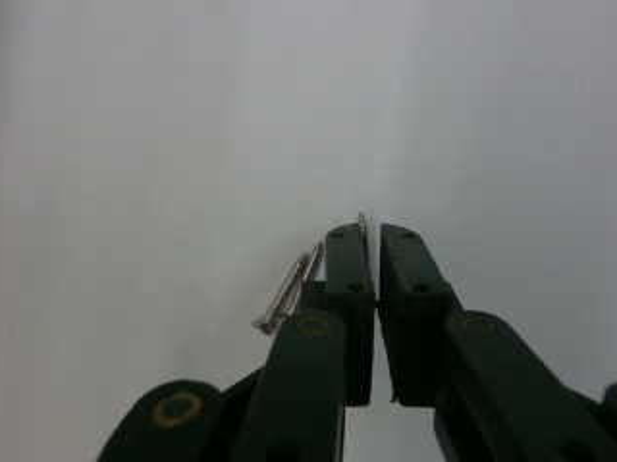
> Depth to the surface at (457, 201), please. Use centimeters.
11.5 cm.
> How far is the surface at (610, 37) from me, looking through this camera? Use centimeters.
10.8 cm.
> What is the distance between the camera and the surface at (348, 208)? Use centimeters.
11.7 cm.
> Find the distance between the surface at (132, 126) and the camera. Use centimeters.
12.0 cm.
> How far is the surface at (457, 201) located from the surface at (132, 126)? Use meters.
0.093 m.
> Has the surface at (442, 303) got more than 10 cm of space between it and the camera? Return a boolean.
False
